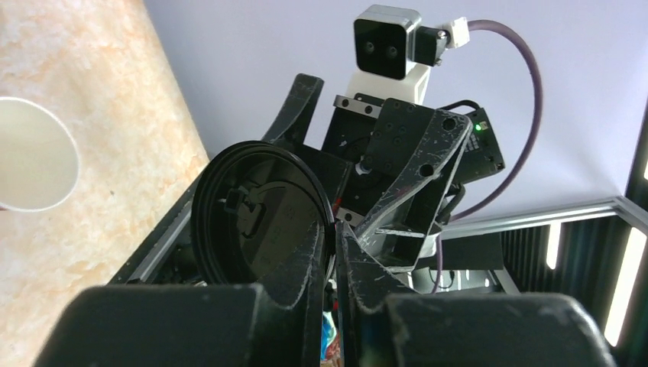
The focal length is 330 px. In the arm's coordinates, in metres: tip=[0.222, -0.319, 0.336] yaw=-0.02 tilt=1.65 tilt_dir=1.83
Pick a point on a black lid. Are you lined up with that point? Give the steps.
Black lid: at (260, 198)
Spot straight below the gripper: left of the image
Gap right in the image ≈ -0.006 m, after correcting for the viewing angle (in raw pixels, the point is right of the landing spot)
Gap up in the image ≈ 0.028 m
Image right, in the arm's axes = (cos(yaw), sin(yaw)) = (cos(-0.02), sin(-0.02)) = (1.000, -0.020)
Image up, in the arm's axes = (-sin(yaw), cos(yaw)) = (0.020, 1.000)
Move = gap right × image right + gap up × image up = -0.006 × (1.000, -0.020) + 0.028 × (0.020, 1.000) = (-0.005, 0.028) m
Goal = tip + move = (0.222, -0.319) + (-0.005, 0.028) = (0.217, -0.291) m
Length of the move = √((-0.005)² + 0.028²) = 0.028 m
Lined up (within 0.02 m)? 0.028 ≥ 0.02, so no
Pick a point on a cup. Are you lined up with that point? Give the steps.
Cup: at (39, 153)
Spot straight below the gripper: left of the image
Gap right in the image ≈ -0.032 m, after correcting for the viewing angle (in raw pixels, the point is right of the landing spot)
Gap up in the image ≈ 0.145 m
Image right, in the arm's axes = (cos(yaw), sin(yaw)) = (cos(-0.02), sin(-0.02)) = (1.000, -0.020)
Image up, in the arm's axes = (-sin(yaw), cos(yaw)) = (0.020, 1.000)
Move = gap right × image right + gap up × image up = -0.032 × (1.000, -0.020) + 0.145 × (0.020, 1.000) = (-0.029, 0.146) m
Goal = tip + move = (0.222, -0.319) + (-0.029, 0.146) = (0.193, -0.173) m
Length of the move = √((-0.029)² + 0.146²) = 0.149 m
Lined up (within 0.02 m)? 0.149 ≥ 0.02, so no
